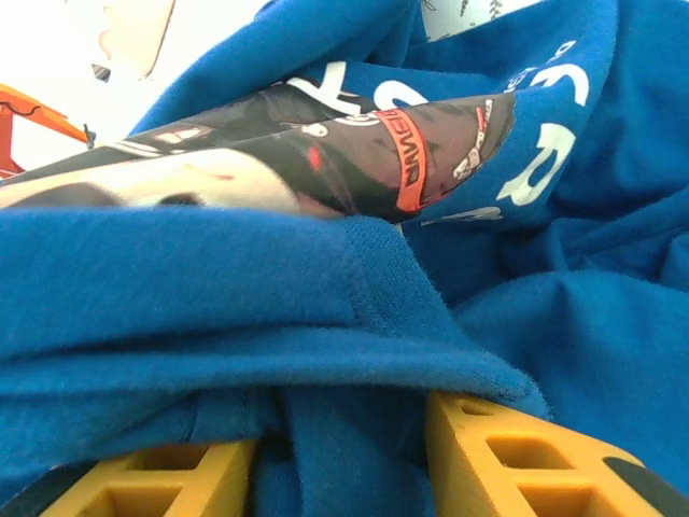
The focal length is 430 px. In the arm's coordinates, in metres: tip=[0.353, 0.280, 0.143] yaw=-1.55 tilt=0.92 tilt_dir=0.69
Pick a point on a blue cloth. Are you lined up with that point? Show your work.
Blue cloth: pixel (154, 309)
Going straight down, the gripper lands at: (348, 412)
Offset right in the image ≈ 0.001 m
Offset up in the image ≈ 0.019 m
Image right, in the arm's axes = (cos(yaw), sin(yaw)) = (cos(-1.55), sin(-1.55)) = (0.021, -1.000)
Image up, in the arm's axes = (-sin(yaw), cos(yaw)) = (1.000, 0.021)
Move = offset right * image right + offset up * image up = 0.001 * (0.021, -1.000) + 0.019 * (1.000, 0.021) = (0.019, -0.001) m
Target = tip + move = (0.353, 0.280) + (0.019, -0.001) = (0.372, 0.279) m
Distance to move = sqrt(0.019^2 + (-0.001)^2) = 0.019 m
Lined up (within 0.02 m)? 0.019 < 0.02, so yes
